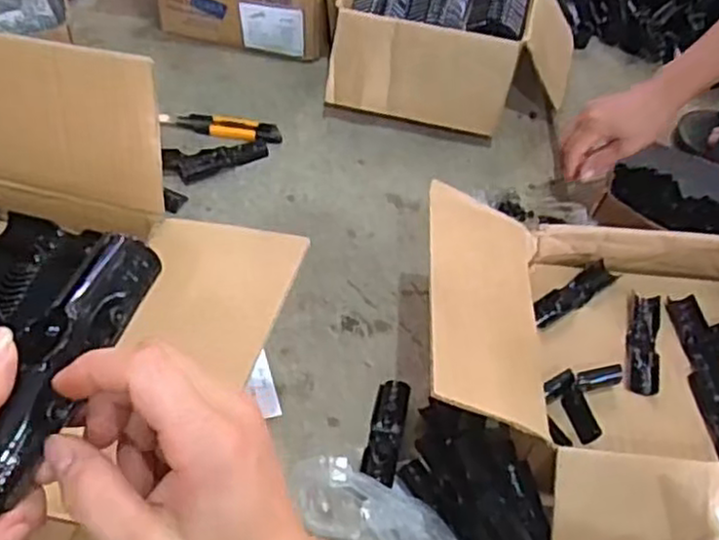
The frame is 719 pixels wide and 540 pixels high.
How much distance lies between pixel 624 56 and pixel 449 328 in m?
0.85

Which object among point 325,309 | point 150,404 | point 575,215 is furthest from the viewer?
point 575,215

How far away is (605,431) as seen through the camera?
2.425 feet

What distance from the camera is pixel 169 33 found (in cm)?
120.7

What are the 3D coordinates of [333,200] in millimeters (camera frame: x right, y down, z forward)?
(-37, -98, 1014)

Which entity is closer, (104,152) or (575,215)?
(104,152)

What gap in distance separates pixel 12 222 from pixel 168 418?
19.85 inches

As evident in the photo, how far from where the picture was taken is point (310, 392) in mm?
831

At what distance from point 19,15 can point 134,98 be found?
25.00 inches

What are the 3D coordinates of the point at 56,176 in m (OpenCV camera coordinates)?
(-0.270, -0.083, 0.640)

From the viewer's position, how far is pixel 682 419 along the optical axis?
2.470 ft

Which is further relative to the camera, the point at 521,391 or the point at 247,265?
the point at 521,391

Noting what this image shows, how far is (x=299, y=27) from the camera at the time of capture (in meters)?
1.15

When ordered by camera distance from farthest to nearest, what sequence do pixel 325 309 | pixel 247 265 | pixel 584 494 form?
pixel 325 309, pixel 584 494, pixel 247 265

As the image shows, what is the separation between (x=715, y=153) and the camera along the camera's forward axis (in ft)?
3.69

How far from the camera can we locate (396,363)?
0.86 meters

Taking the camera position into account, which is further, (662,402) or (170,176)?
(170,176)

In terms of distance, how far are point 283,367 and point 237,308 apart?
316mm

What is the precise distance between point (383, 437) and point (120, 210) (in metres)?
0.36

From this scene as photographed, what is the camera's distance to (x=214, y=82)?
117.6 cm

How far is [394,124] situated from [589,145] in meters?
0.34

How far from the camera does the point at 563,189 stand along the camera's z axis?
106.6 cm

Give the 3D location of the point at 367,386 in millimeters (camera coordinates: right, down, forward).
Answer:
(9, 137, 842)
